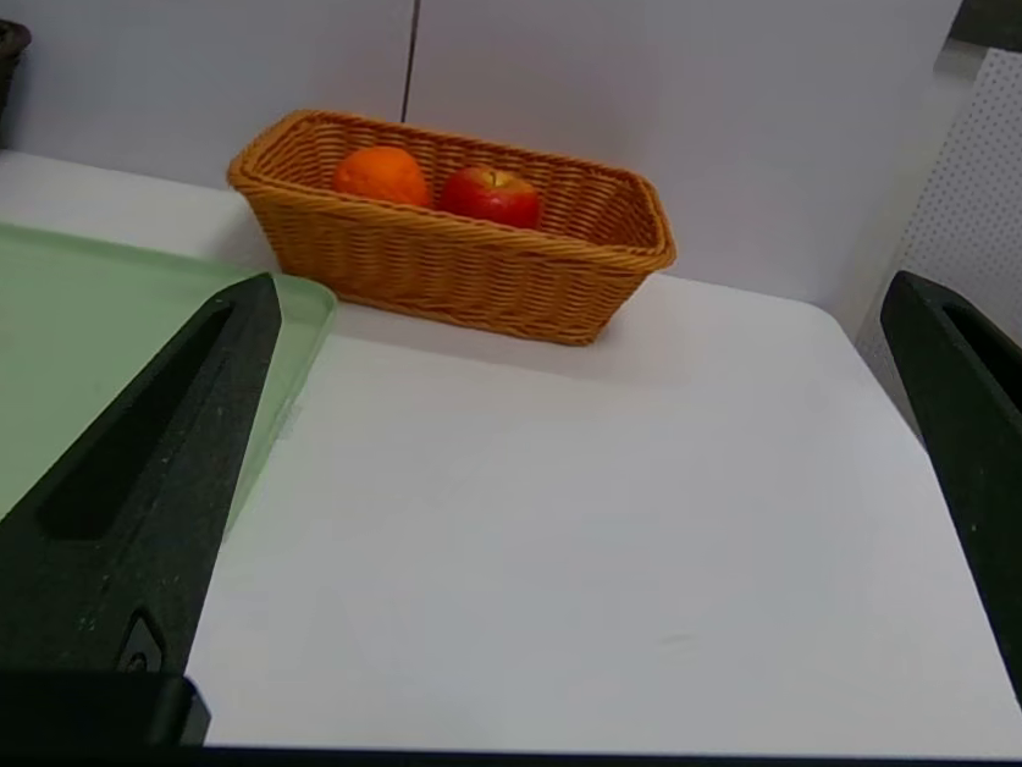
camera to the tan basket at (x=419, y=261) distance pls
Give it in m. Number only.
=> 0.516
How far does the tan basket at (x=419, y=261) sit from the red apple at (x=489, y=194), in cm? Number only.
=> 8.2
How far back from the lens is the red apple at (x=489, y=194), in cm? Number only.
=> 56.2
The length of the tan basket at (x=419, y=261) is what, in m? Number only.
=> 0.263
